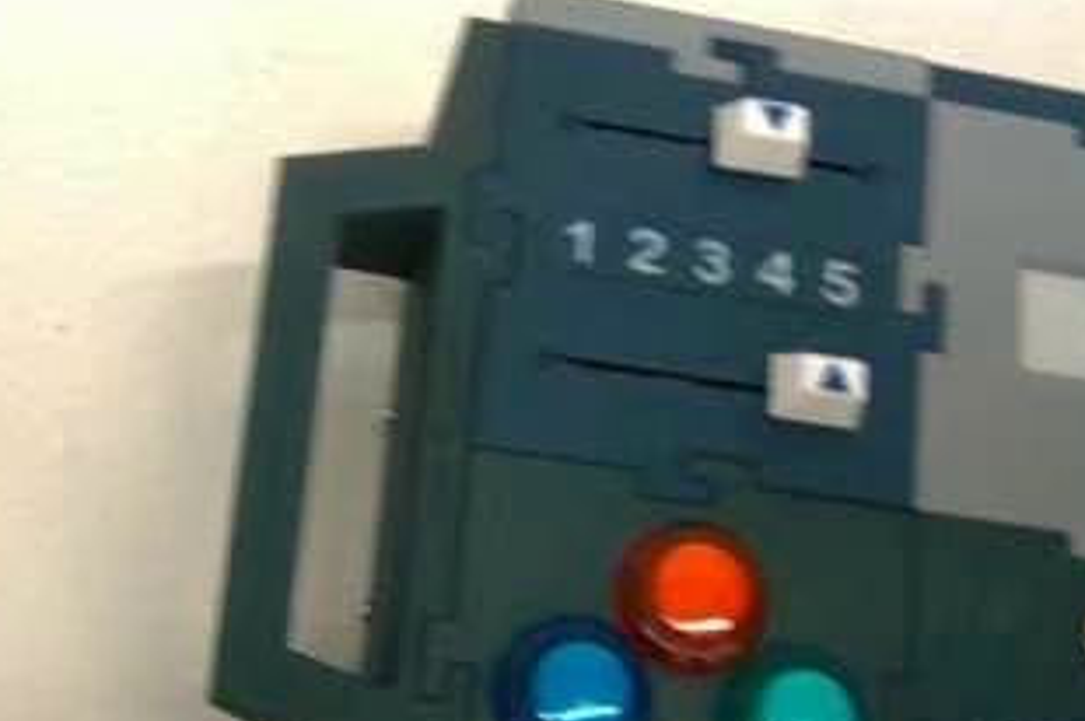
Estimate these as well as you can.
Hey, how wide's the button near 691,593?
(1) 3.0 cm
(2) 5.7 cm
1
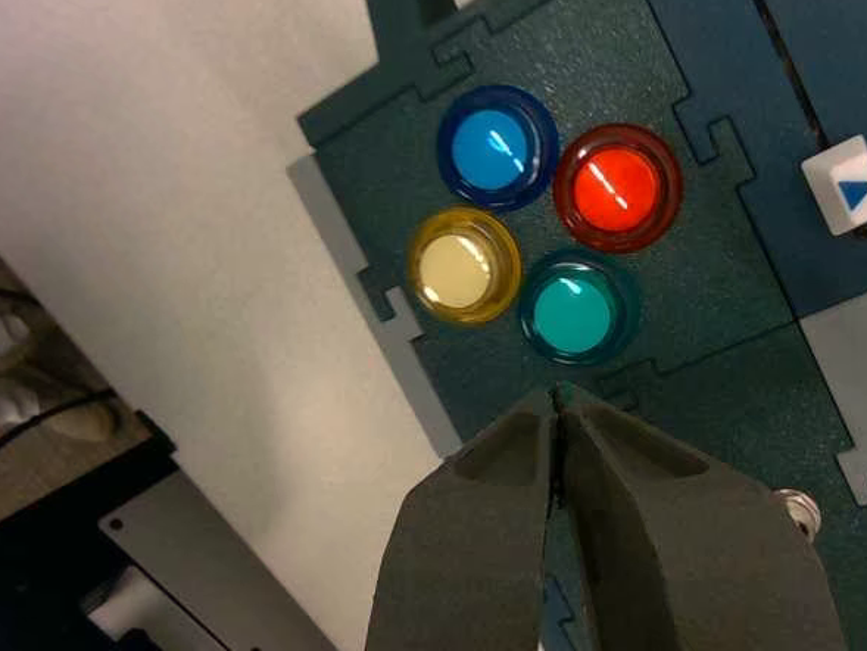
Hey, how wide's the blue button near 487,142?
2.0 cm
